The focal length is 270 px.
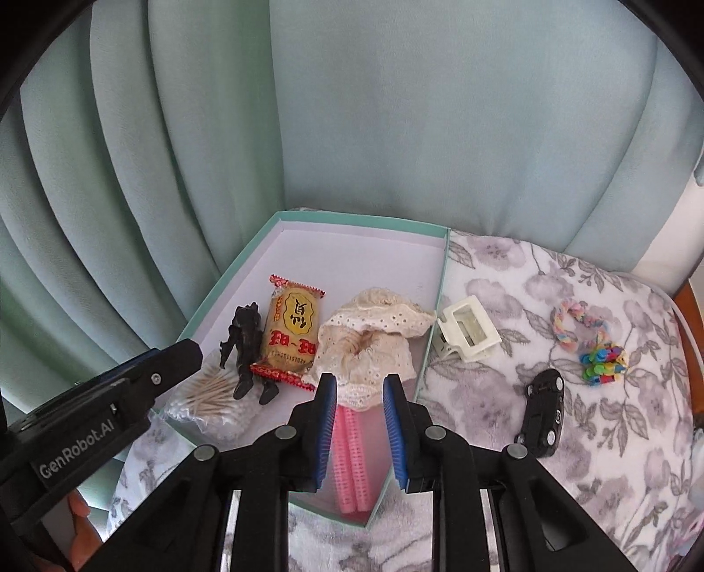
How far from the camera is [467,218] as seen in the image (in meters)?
0.289

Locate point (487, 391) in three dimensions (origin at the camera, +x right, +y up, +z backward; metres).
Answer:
(0.106, -0.066, -0.191)

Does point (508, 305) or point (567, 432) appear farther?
point (508, 305)

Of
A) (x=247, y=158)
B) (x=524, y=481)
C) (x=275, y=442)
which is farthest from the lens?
(x=247, y=158)

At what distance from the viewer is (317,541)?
13.7 centimetres

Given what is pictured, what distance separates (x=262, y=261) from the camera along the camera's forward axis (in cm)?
31.6

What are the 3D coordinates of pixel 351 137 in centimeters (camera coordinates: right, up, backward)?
(-0.2, 18.8, -25.8)

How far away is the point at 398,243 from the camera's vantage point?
0.302m

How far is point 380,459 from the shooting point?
17.0 cm

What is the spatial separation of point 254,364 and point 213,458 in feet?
0.443

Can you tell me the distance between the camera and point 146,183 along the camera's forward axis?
0.586 feet

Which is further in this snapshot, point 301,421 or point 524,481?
point 301,421

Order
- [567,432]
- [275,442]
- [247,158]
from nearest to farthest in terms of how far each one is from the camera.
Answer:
1. [275,442]
2. [567,432]
3. [247,158]

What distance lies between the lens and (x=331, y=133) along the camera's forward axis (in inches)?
10.25

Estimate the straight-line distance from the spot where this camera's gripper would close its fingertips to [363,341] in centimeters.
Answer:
6.7

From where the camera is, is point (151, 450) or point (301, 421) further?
point (151, 450)

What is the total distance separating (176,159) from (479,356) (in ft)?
1.119

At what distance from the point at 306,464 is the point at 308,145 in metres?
0.325

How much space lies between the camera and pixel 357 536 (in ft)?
0.451

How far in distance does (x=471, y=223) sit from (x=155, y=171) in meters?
0.348

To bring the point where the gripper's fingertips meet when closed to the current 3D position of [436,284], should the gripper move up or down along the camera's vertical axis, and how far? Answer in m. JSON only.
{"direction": "up", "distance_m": 0.060}

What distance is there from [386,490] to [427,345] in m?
0.111

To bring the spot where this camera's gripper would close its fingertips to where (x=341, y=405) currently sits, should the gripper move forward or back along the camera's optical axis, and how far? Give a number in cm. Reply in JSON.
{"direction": "forward", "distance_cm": 4.0}

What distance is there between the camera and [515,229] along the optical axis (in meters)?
0.272

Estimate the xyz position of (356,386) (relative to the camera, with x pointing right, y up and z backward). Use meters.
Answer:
(0.002, -0.049, -0.169)

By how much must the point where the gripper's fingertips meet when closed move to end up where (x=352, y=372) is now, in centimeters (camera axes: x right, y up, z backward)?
(-0.2, -0.5, -4.4)

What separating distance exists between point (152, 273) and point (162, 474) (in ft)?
0.653
